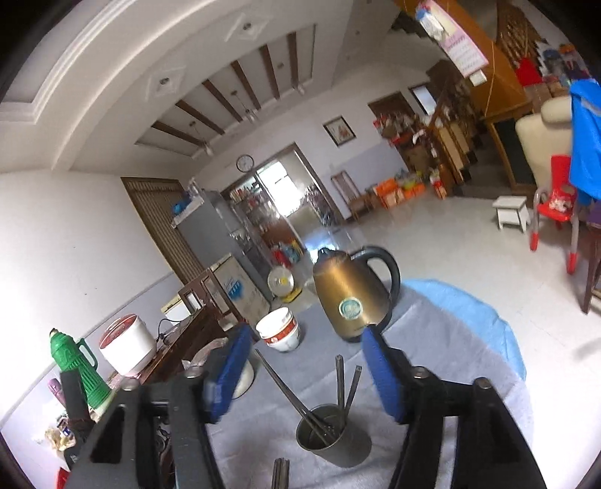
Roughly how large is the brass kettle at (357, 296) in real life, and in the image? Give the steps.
True size ~ 21.0 cm
Edge pixels: (355, 251), (359, 340)
Apparent size = sqrt((359 - 355)**2 + (340 - 251)**2) = 89 px
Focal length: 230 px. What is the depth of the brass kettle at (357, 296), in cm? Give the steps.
Depth = focal length * true size / apparent size = 230 * 21.0 / 89 = 54.3 cm
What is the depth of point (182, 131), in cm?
258.1
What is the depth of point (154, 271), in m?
2.117
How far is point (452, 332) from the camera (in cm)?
36.6
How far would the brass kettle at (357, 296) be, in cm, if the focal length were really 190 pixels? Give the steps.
Depth = focal length * true size / apparent size = 190 * 21.0 / 89 = 44.8 cm
